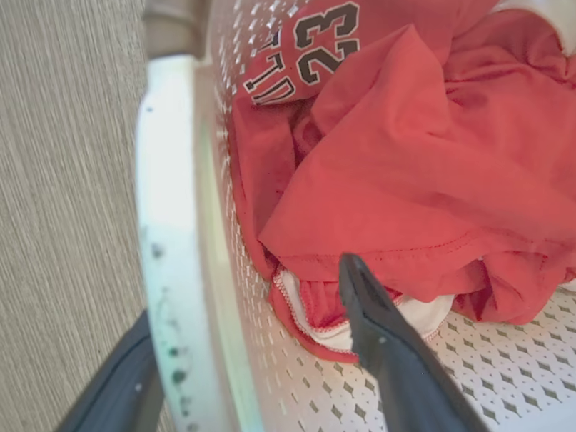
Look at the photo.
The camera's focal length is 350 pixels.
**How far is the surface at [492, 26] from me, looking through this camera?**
176mm.

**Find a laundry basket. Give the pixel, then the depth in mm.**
[539, 375], 191mm

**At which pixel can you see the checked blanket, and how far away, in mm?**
Not in frame.

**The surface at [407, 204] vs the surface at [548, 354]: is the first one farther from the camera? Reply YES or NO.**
NO.

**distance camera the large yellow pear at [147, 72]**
Not in frame.

